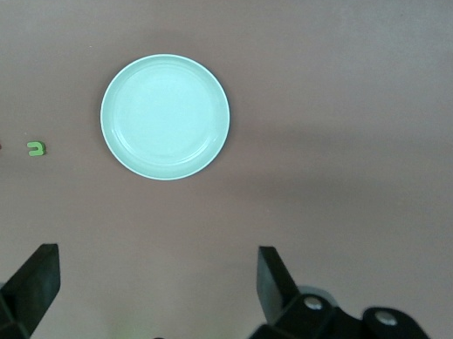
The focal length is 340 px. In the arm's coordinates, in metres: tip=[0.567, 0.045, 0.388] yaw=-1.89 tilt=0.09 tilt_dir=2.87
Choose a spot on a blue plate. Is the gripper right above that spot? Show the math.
Blue plate: pixel (165, 112)
Where the gripper would land: (173, 118)
Offset right in the image ≈ -0.013 m
Offset up in the image ≈ 0.008 m
Image right, in the arm's axes = (cos(yaw), sin(yaw)) = (cos(-1.89), sin(-1.89)) = (-0.314, -0.949)
Image up, in the arm's axes = (-sin(yaw), cos(yaw)) = (0.949, -0.314)
Move = offset right × image right + offset up × image up = -0.013 × (-0.314, -0.949) + 0.008 × (0.949, -0.314) = (0.012, 0.010) m
Target = tip + move = (0.567, 0.045) + (0.012, 0.010) = (0.579, 0.055) m
Distance to move = √(0.012² + 0.010²) = 0.016 m
Lined up (within 0.02 m)? 0.016 < 0.02, so yes
